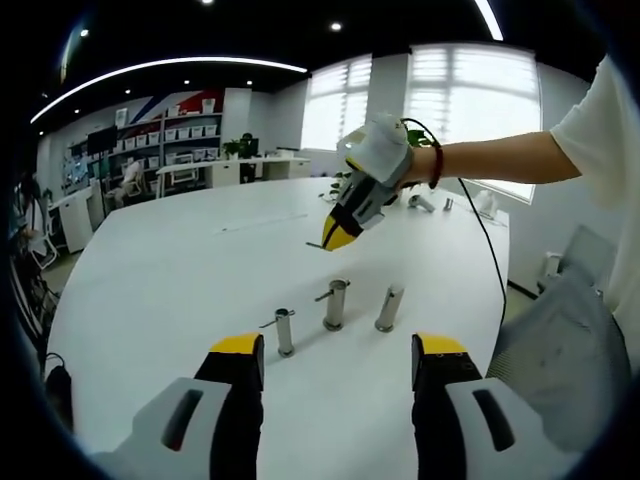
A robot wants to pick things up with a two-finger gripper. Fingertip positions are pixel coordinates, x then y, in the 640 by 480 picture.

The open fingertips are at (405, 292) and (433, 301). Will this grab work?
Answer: No

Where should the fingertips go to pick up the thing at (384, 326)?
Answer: [[374, 302], [406, 312]]

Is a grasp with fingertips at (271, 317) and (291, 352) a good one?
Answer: Yes

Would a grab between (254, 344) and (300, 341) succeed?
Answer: Yes

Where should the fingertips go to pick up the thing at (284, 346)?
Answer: [[267, 317], [293, 354]]

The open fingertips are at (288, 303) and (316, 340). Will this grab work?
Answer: No

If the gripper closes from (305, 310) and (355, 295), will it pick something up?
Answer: Yes

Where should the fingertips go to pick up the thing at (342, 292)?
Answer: [[323, 290], [345, 321]]

